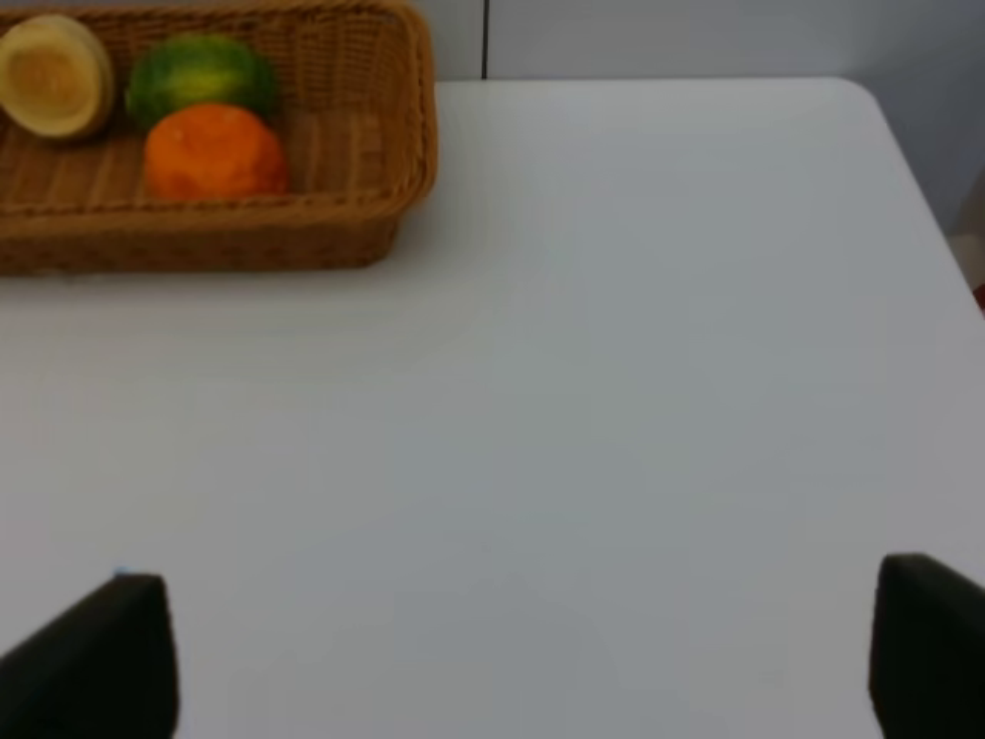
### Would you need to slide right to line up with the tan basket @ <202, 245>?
no

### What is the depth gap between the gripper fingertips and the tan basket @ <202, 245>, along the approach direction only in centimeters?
39.0 centimeters

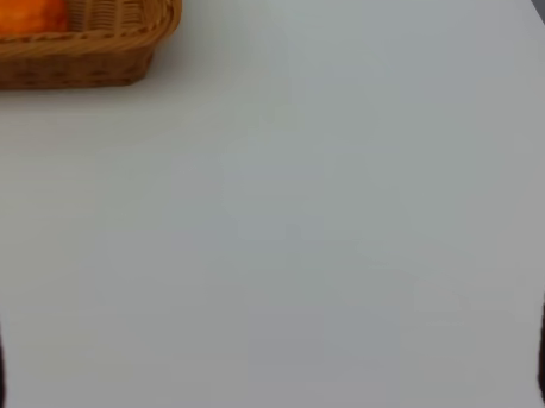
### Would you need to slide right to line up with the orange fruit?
no

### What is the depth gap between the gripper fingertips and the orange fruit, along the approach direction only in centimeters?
40.1 centimeters

